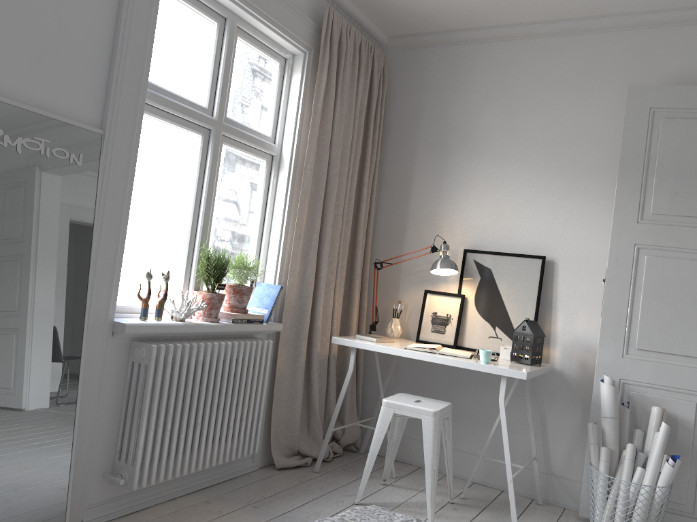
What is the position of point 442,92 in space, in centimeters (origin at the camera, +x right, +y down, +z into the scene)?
(62, -110, 397)

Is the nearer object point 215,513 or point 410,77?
point 215,513

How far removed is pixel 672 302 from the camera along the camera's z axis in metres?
3.12

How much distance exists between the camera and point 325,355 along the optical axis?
11.9 feet

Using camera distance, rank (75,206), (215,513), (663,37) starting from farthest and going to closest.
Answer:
1. (663,37)
2. (215,513)
3. (75,206)

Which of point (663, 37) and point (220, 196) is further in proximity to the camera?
point (663, 37)

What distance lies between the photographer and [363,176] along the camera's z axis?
153 inches

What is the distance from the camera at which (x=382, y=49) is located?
165 inches

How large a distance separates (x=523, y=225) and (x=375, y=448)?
1.59m

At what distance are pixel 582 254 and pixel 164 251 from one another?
90.1 inches

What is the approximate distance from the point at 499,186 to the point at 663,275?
1058mm

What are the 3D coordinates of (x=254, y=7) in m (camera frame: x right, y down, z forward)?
(-0.47, -1.25, 2.98)

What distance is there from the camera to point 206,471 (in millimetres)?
3017

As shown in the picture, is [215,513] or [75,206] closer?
[75,206]

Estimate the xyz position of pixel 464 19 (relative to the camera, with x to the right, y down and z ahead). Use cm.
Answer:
(71, -148, 371)

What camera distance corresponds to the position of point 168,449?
8.70ft

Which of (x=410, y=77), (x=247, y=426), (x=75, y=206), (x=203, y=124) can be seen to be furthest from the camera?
(x=410, y=77)

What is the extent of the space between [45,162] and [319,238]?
5.55 ft

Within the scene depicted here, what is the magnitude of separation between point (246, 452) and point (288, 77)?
2060 millimetres

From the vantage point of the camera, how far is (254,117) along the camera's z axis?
3.28m

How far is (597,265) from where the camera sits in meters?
3.41

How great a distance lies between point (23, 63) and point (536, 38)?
9.47 ft

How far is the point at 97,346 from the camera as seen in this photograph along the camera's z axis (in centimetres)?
236
